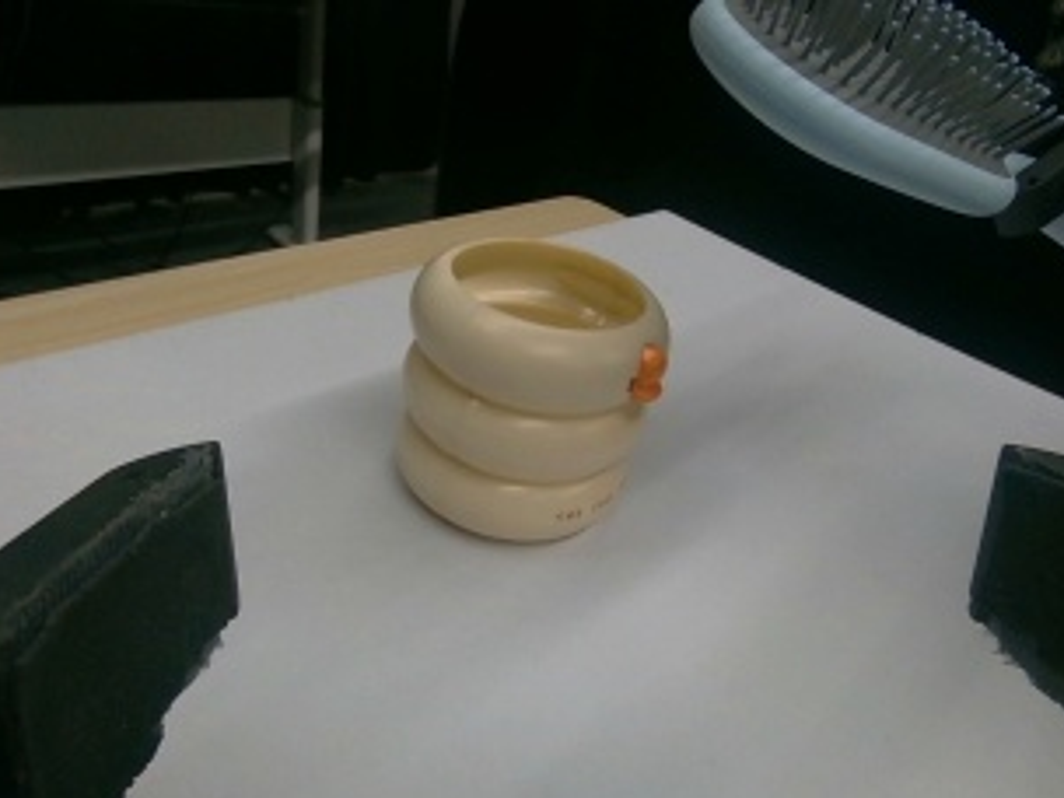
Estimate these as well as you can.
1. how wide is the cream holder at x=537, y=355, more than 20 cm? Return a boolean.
False
